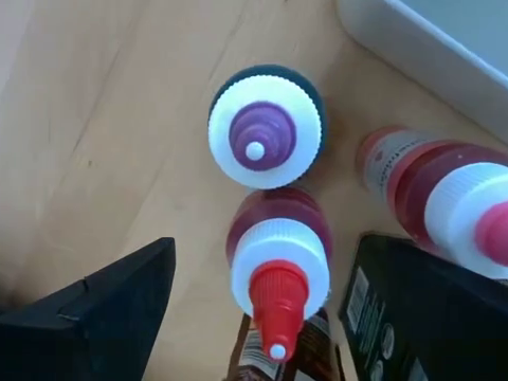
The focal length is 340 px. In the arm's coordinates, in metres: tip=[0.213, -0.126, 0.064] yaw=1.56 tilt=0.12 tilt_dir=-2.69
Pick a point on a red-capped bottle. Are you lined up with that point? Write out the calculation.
Red-capped bottle: at (276, 269)
Going straight down, the gripper lands at: (277, 253)
Error right in the picture ≈ -0.001 m
Error up in the picture ≈ 0.004 m
Picture right, in the arm's axes = (cos(yaw), sin(yaw)) = (cos(1.56), sin(1.56)) = (0.011, 1.000)
Picture up, in the arm's axes = (-sin(yaw), cos(yaw)) = (-1.000, 0.011)
Move = error right × picture right + error up × picture up = -0.001 × (0.011, 1.000) + 0.004 × (-1.000, 0.011) = (-0.004, -0.001) m
New position = tip + move = (0.213, -0.126) + (-0.004, -0.001) = (0.209, -0.127) m
Length of the move = √((-0.004)² + (-0.001)²) = 0.004 m
Lined up (within 0.02 m)? 0.004 < 0.02, so yes
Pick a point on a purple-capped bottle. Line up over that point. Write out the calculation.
Purple-capped bottle: at (264, 129)
Going straight down, the gripper lands at: (277, 253)
Error right in the picture ≈ -0.004 m
Error up in the picture ≈ 0.040 m
Picture right, in the arm's axes = (cos(yaw), sin(yaw)) = (cos(1.56), sin(1.56)) = (0.011, 1.000)
Picture up, in the arm's axes = (-sin(yaw), cos(yaw)) = (-1.000, 0.011)
Move = error right × picture right + error up × picture up = -0.004 × (0.011, 1.000) + 0.040 × (-1.000, 0.011) = (-0.040, -0.004) m
New position = tip + move = (0.213, -0.126) + (-0.040, -0.004) = (0.173, -0.130) m
Length of the move = √((-0.040)² + (-0.004)²) = 0.040 m
Lined up before moving (within 0.02 m)? 0.040 ≥ 0.02, so no
